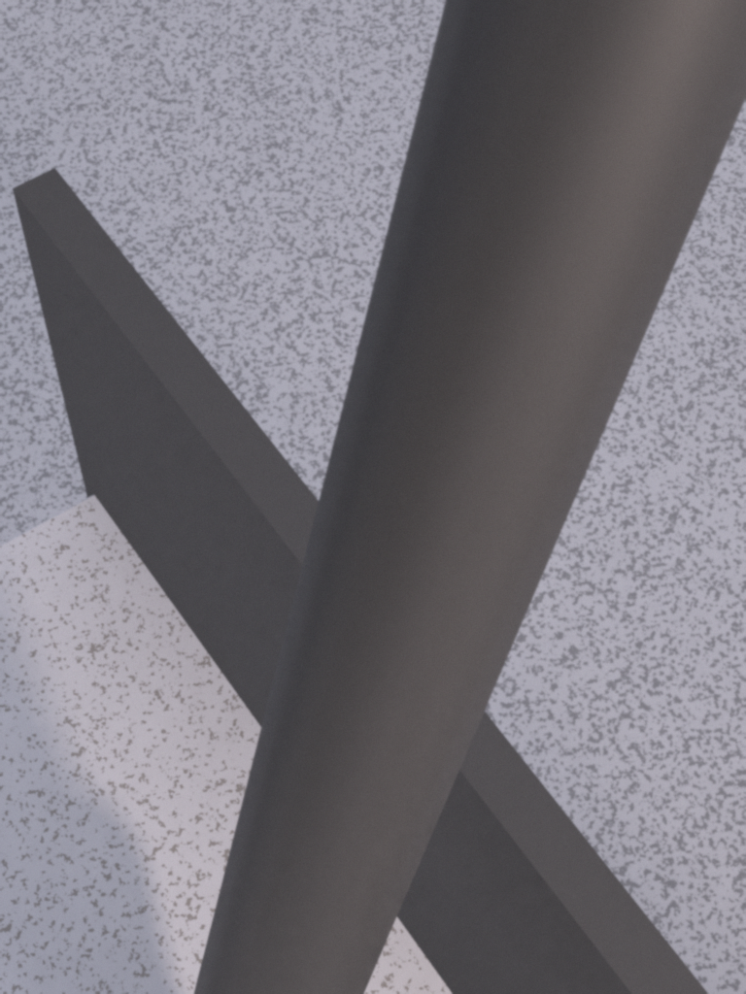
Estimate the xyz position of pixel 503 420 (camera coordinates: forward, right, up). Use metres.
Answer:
(0.344, 0.022, 0.013)

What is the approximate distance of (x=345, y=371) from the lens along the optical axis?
6.590ft

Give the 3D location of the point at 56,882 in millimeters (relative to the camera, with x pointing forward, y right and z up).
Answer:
(890, -140, -171)

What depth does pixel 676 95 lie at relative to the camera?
11.27 inches

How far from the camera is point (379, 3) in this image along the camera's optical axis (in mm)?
2297

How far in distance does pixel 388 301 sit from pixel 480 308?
0.96 inches

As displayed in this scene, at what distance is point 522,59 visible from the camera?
0.939 ft

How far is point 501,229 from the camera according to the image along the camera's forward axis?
311mm

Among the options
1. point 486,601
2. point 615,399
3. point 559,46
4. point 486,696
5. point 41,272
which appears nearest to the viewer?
point 559,46

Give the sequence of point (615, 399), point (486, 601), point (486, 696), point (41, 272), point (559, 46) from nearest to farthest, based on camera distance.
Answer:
point (559, 46), point (615, 399), point (486, 601), point (486, 696), point (41, 272)

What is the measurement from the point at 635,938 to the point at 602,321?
0.366 meters

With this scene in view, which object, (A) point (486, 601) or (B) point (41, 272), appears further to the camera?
(B) point (41, 272)

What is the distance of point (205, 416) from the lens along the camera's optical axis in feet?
2.508

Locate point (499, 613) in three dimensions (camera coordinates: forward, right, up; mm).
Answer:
(399, 25, -23)

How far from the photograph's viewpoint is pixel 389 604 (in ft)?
1.293

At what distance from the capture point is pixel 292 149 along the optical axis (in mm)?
2174

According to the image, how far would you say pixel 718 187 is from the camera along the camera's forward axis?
2.135m

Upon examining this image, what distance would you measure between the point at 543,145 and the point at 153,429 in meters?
0.541

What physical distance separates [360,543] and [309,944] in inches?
6.70

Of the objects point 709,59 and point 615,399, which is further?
point 615,399

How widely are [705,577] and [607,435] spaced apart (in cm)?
18.1

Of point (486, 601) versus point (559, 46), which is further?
point (486, 601)

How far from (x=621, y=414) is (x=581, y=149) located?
1695 millimetres
